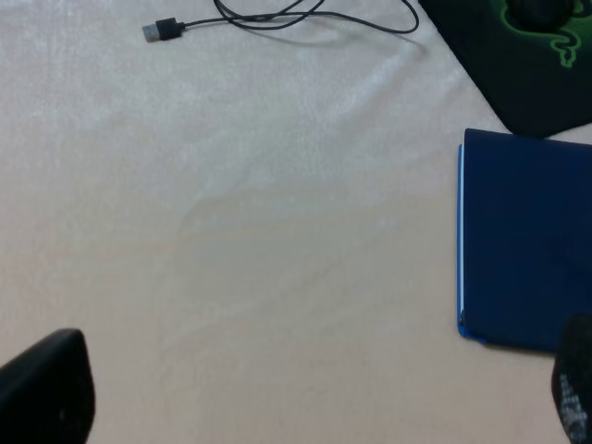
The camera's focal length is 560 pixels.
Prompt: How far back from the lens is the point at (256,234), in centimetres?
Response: 39.4 centimetres

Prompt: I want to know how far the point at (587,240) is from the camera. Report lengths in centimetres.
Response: 38.1 centimetres

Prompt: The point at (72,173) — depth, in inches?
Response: 16.4 inches

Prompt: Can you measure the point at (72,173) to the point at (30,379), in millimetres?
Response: 354 millimetres

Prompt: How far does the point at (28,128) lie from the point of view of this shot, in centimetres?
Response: 43.8 centimetres

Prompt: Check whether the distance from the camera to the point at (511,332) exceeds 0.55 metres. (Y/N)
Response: N

